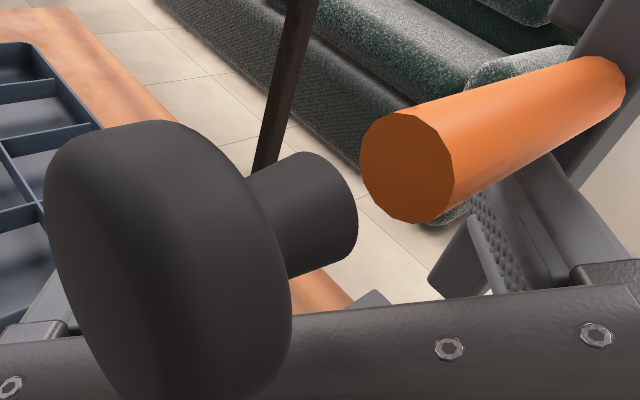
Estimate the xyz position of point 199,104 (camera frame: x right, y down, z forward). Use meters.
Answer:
(-0.479, -0.380, 1.870)

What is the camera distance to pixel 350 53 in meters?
1.745

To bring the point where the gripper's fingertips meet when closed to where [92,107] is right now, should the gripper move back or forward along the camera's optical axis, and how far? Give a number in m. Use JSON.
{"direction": "forward", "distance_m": 0.239}

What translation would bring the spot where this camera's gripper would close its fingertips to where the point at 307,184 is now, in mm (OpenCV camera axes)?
(-2, 12, -100)

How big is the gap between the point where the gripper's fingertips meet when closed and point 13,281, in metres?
0.204

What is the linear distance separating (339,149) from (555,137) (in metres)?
1.735

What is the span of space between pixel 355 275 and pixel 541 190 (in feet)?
4.365

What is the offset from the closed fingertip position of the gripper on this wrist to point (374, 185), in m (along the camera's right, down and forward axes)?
(0.009, 0.011, -0.074)

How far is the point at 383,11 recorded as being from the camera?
1.749 metres

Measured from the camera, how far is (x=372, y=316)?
6.6 cm

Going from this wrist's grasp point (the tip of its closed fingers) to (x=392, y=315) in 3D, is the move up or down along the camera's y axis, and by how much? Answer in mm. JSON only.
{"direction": "down", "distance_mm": 29}

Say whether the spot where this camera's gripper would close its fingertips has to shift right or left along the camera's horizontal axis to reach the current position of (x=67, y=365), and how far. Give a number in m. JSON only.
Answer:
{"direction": "left", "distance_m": 0.037}

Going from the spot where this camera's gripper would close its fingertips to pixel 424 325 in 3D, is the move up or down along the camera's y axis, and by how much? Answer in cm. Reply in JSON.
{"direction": "down", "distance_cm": 3.0}

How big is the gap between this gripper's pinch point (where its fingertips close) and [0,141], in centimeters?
24.9

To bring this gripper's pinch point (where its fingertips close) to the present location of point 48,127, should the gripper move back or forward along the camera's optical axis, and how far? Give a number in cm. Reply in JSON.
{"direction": "forward", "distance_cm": 20.2}

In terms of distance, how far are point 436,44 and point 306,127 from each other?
24.10 inches

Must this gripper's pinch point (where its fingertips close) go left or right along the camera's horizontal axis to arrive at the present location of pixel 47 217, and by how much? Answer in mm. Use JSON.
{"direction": "left", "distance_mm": 28}

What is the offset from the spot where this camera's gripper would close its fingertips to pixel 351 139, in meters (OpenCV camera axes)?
(0.117, -0.212, 1.600)

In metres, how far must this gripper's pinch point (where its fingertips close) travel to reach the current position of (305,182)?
0.100

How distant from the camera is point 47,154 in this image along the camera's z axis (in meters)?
0.334
